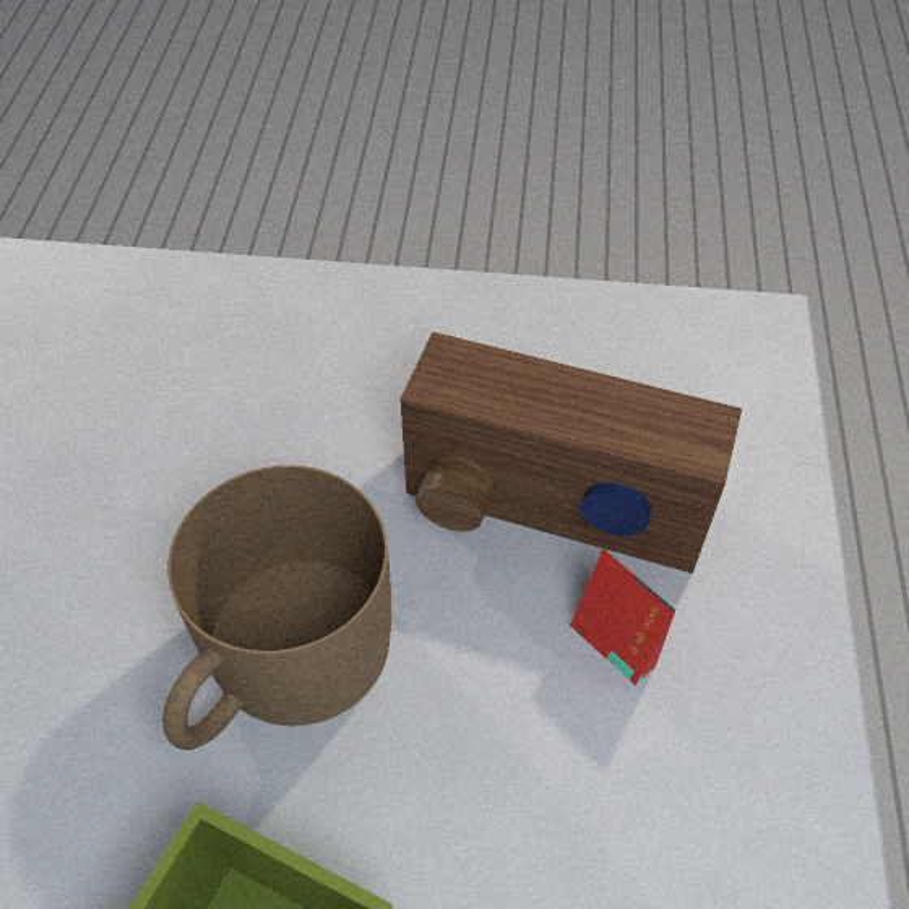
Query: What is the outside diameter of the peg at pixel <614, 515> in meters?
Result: 0.034
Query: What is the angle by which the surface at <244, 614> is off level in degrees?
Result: 0
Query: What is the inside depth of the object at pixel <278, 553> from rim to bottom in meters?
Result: 0.079
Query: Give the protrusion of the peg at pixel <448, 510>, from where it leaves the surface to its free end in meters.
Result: 0.022
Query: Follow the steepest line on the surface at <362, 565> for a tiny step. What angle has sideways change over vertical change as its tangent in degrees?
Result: 4
